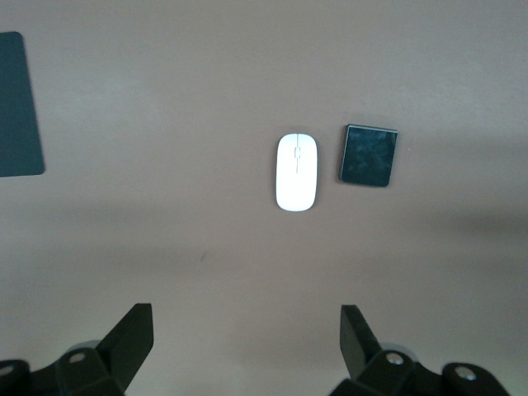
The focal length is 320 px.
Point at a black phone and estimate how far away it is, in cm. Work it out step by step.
Pixel: (369, 146)
Endpoints: (363, 184), (372, 127)
Size in pixels = sqrt((372 - 363)^2 + (184 - 127)^2) = 58 px
Physical size ≈ 8.2 cm
Depth = focal length * physical size / size in pixels = 320 * 8.2 / 58 = 45.2 cm
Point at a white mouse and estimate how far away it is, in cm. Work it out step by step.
Pixel: (298, 148)
Endpoints: (295, 211), (298, 134)
Size in pixels = sqrt((298 - 295)^2 + (211 - 134)^2) = 77 px
Physical size ≈ 11.0 cm
Depth = focal length * physical size / size in pixels = 320 * 11.0 / 77 = 45.7 cm
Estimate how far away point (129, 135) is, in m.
0.479
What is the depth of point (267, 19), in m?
0.447
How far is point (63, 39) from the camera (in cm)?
46.2
